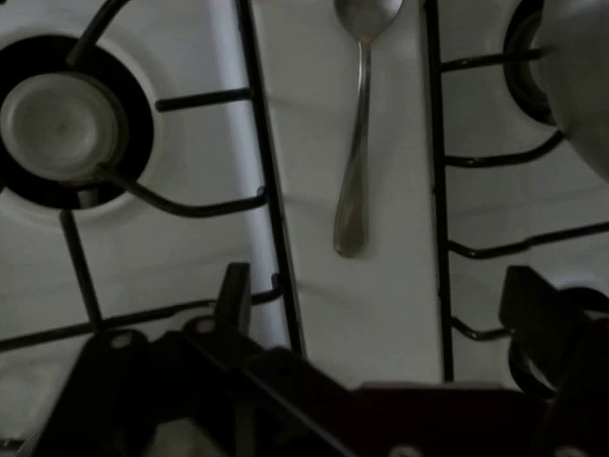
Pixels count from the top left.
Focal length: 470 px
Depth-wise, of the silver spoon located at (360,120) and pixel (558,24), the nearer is pixel (558,24).
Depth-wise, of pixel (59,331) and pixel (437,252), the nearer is pixel (59,331).
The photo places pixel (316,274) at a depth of 12.0 in.
